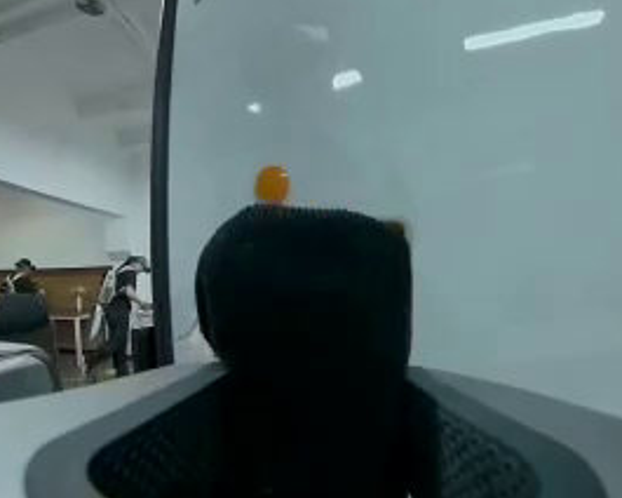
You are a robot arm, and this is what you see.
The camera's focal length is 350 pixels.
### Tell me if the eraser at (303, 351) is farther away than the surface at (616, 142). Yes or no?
No

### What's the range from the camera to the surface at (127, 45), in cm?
About 301.2 cm from the camera.

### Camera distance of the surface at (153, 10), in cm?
It's about 257.9 cm away.

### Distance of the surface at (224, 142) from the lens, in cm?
30.9 cm from the camera.

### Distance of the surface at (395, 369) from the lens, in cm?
Around 9.4 cm.

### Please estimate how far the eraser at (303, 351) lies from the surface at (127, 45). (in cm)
Around 404.6 cm, point to point.

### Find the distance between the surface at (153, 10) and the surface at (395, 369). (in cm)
roughly 358.7 cm

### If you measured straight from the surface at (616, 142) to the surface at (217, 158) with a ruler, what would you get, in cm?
Approximately 34.3 cm.

